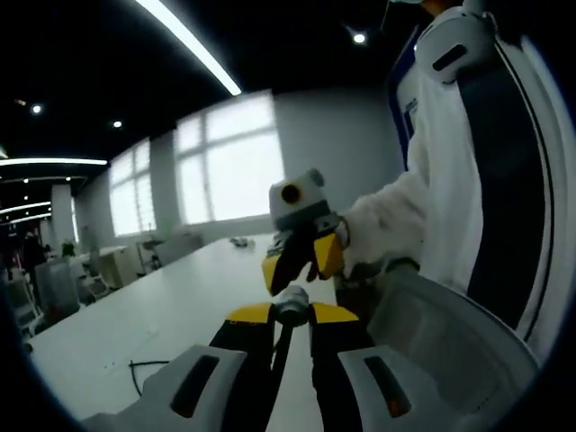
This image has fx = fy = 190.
- Report the depth value at the spot at x=390, y=99. No need to be exact.
- approximately 6 ft
- What's the depth to the spot at x=352, y=130? No need to be exact.
- approximately 7 ft
- From where this photo was taken, how far away is the spot at x=328, y=142? No need to be exact.
- approximately 8 ft
